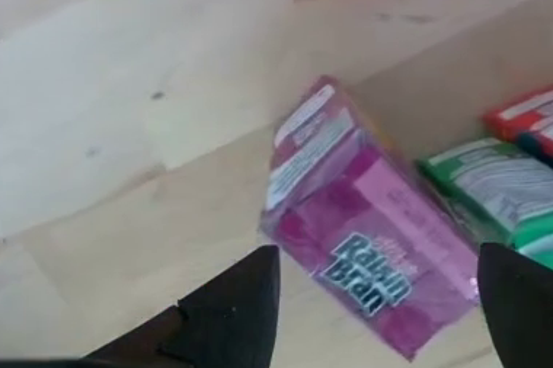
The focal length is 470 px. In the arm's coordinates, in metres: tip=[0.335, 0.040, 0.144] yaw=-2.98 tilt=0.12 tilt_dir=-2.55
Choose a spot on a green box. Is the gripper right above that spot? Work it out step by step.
Green box: at (521, 195)
Where the gripper would land: (357, 216)
Offset right in the picture ≈ 0.064 m
Offset up in the picture ≈ -0.005 m (as if seen from straight overhead; perspective puts the point's pixel above the landing spot)
Picture right, in the arm's axes = (cos(yaw), sin(yaw)) = (cos(-2.98), sin(-2.98)) = (-0.987, -0.161)
Picture up, in the arm's axes = (-sin(yaw), cos(yaw)) = (0.161, -0.987)
Move = offset right · picture right + offset up · picture up = 0.064 · (-0.987, -0.161) + (-0.005) · (0.161, -0.987) = (-0.064, -0.005) m
New position = tip + move = (0.335, 0.040) + (-0.064, -0.005) = (0.271, 0.035) m
Length of the move = √((-0.064)² + (-0.005)²) = 0.064 m
Lined up (within 0.02 m)? 0.064 ≥ 0.02, so no
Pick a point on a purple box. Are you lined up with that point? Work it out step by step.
Purple box: at (368, 246)
Where the gripper would land: (357, 216)
Offset right in the picture ≈ 0.003 m
Offset up in the picture ≈ -0.010 m
Picture right, in the arm's axes = (cos(yaw), sin(yaw)) = (cos(-2.98), sin(-2.98)) = (-0.987, -0.161)
Picture up, in the arm's axes = (-sin(yaw), cos(yaw)) = (0.161, -0.987)
Move = offset right · picture right + offset up · picture up = 0.003 · (-0.987, -0.161) + (-0.010) · (0.161, -0.987) = (-0.005, 0.009) m
New position = tip + move = (0.335, 0.040) + (-0.005, 0.009) = (0.330, 0.049) m
Length of the move = √((-0.005)² + 0.009²) = 0.010 m
Lined up (within 0.02 m)? 0.010 < 0.02, so yes
